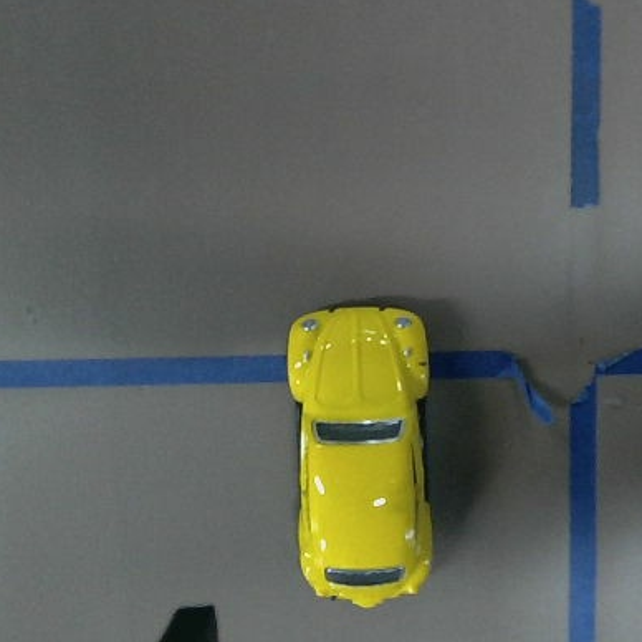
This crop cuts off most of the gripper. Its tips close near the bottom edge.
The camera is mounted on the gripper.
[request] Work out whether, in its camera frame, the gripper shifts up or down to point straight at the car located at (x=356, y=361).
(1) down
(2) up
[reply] 2
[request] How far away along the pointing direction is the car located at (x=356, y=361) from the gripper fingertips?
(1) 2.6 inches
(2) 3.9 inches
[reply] 2
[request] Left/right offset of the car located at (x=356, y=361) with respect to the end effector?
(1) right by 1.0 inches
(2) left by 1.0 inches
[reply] 2
